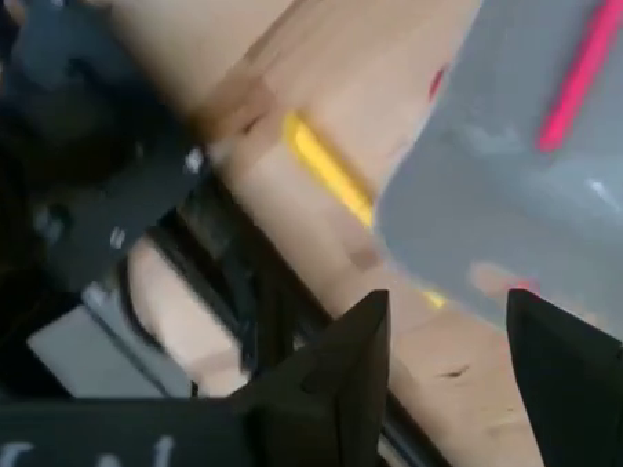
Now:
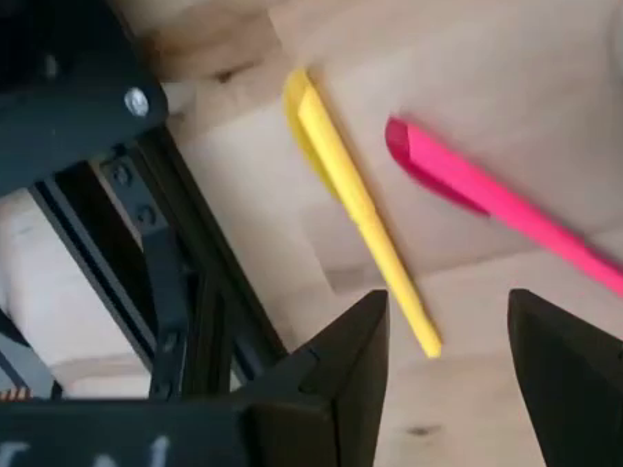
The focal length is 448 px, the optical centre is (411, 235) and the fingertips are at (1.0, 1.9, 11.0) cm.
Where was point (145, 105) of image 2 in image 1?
[197, 165]
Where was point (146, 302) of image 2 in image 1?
[232, 304]
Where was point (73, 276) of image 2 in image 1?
[185, 294]
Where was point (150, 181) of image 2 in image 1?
[214, 213]
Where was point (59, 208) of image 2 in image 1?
[166, 247]
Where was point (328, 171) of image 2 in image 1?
[325, 179]
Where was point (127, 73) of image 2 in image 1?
[181, 146]
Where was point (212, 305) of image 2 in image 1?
[271, 295]
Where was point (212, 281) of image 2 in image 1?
[269, 278]
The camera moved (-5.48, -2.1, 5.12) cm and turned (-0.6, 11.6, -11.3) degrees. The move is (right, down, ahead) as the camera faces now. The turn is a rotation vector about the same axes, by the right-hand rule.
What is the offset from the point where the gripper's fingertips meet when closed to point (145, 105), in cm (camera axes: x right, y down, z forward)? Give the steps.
Same point in image 1: (197, 165)
Lens distortion: small
With the camera's turn undone = (197, 165) rotated by (0.6, -11.6, 11.3) degrees = (94, 95)
Disparity in x = 94 - 145 = -51 px
Pixels from centre = 94 - 411 = -317 px
Depth = (focal length · move right - pixels from centre · move ahead) / disparity = (448 · (-5.48) - (-317) · 5.12) / (-51) = (-2455.04 - (-1623.04)) / (-51) = -832 / (-51) = 16.3 cm
Right of the camera = (x - centre x) · depth / focal length = (145 - 411) · 16.3 / 448 = -9.7 cm
Down from the camera = (y - centre y) · depth / focal length = (105 - 235) · 16.3 / 448 = -4.7 cm
From the fingertips = (right, down, depth) - fingertips = (-9.7, -4.7, 16.3) - (1.0, 1.9, 11.0) = (-10.7, -6.6, 5.3) cm
Would the fingertips close on that exact spot? no
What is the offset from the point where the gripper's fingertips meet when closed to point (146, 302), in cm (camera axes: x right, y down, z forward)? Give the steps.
Same point in image 1: (232, 304)
Lens distortion: small
With the camera's turn undone = (232, 304) rotated by (0.6, -11.6, 11.3) degrees = (105, 257)
Disparity in y = 257 - 302 = -45 px
Pixels from centre = 257 - 235 = 22 px
Depth = (focal length · move down - pixels from centre · move ahead) / disparity = (448 · (-2.1) - 22 · 5.12) / (-45) = (-940.8 - 112.64) / (-45) = -1053.44 / (-45) = 23.4 cm
Right of the camera = (x - centre x) · depth / focal length = (146 - 411) · 23.4 / 448 = -13.8 cm
Down from the camera = (y - centre y) · depth / focal length = (302 - 235) · 23.4 / 448 = 3.5 cm
From the fingertips = (right, down, depth) - fingertips = (-13.8, 3.5, 23.4) - (1.0, 1.9, 11.0) = (-14.8, 1.6, 12.4) cm
Would the fingertips close on that exact spot? no
